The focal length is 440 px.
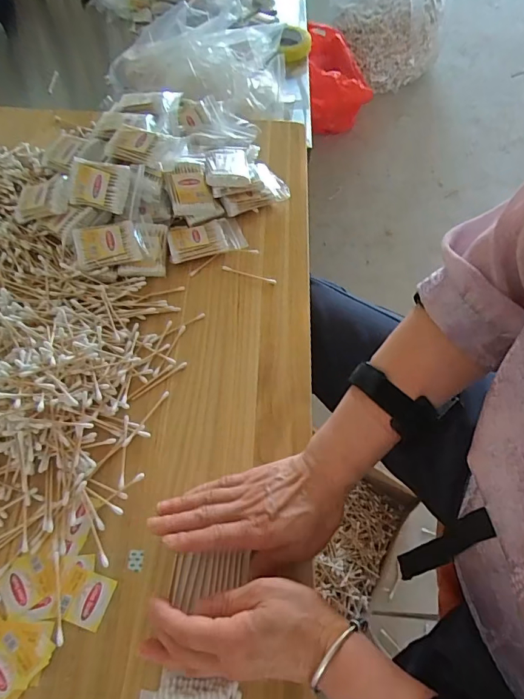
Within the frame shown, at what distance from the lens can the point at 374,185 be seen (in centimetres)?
132.5

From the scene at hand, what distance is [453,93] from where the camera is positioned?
4.951 feet

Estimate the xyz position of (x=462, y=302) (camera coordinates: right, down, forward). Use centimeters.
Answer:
(14.7, -3.5, 32.0)

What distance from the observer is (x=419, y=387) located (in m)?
0.342

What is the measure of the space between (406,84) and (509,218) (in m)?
1.502

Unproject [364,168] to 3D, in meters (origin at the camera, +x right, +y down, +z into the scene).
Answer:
(0.316, -0.561, 1.347)

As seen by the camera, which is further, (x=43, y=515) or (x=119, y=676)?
(x=43, y=515)

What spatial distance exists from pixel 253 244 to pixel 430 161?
1079 mm

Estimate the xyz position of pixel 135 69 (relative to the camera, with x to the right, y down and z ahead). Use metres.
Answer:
(-0.221, -0.488, 0.759)

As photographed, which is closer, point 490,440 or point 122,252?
point 490,440

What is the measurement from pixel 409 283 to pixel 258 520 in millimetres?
921

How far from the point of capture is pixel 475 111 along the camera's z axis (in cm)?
148.3

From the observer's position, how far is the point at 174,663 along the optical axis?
328mm

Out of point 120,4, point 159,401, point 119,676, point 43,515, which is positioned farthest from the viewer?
point 120,4

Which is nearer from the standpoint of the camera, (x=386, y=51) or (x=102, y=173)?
(x=102, y=173)

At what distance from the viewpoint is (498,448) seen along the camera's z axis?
0.278 meters

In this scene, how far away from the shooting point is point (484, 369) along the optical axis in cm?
33.5

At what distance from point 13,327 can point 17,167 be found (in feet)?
0.901

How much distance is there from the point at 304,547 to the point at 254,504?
0.174 ft

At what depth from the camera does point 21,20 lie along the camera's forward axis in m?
1.025

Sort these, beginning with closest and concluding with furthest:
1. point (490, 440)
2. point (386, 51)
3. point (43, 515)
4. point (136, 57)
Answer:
point (490, 440) → point (43, 515) → point (136, 57) → point (386, 51)

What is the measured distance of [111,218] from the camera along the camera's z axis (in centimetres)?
54.6

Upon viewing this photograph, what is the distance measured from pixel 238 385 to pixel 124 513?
0.168 meters
